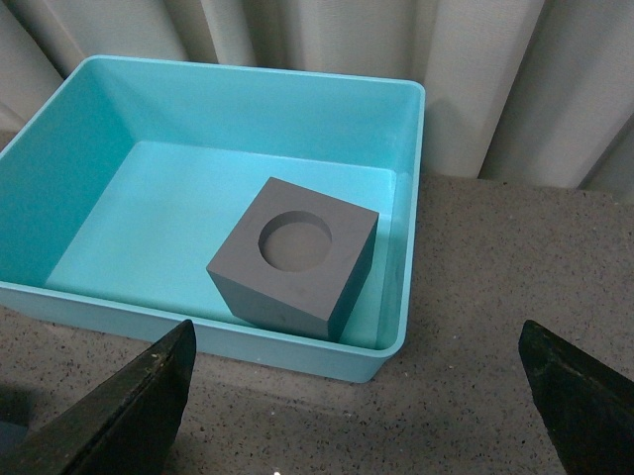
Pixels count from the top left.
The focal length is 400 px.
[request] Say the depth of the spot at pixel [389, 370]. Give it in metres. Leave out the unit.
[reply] 0.297
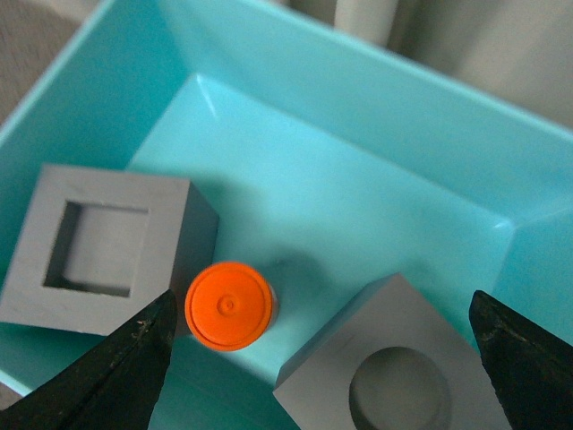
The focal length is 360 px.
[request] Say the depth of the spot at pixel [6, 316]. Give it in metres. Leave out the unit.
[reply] 0.185
